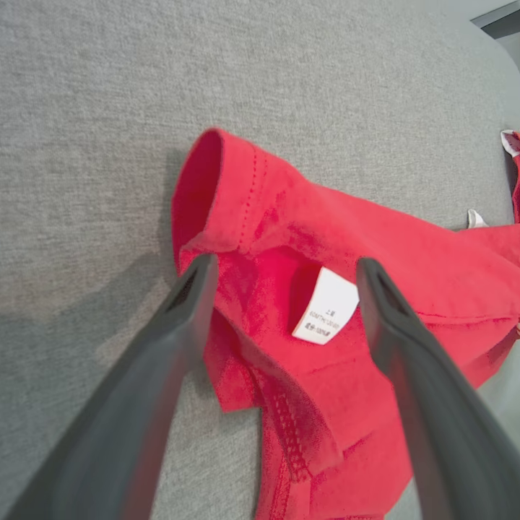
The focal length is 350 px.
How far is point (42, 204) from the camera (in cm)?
10.0
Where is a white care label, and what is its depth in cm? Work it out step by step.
Location: (334, 300)
Endpoints: (314, 342), (342, 278)
Apparent size = sqrt((342 - 314)^2 + (342 - 278)^2) = 70 px
Actual size: about 2.9 cm
Distance = focal length * actual size / apparent size = 350 * 2.9 / 70 = 14.5 cm
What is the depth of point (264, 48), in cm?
15.8
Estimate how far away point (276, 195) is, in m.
0.117
